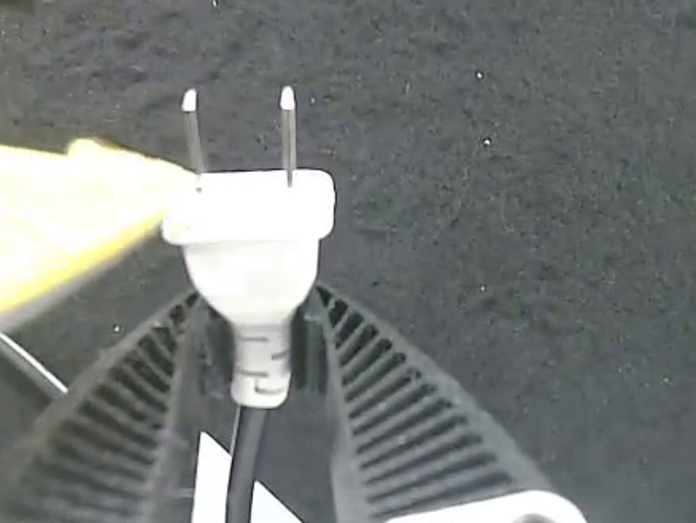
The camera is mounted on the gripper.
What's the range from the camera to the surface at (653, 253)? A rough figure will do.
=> around 0.22 m
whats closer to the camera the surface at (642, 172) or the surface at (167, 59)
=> the surface at (167, 59)
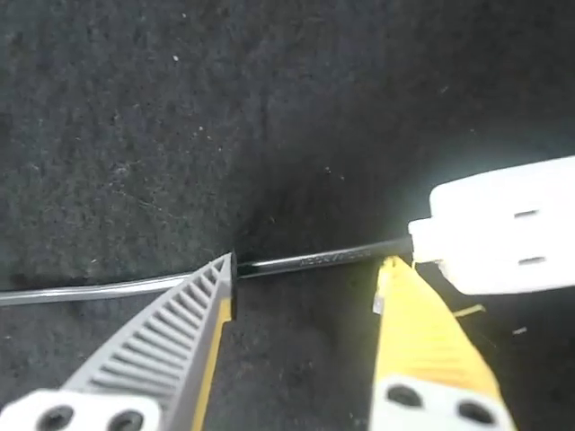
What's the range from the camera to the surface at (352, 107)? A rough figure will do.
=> around 0.12 m
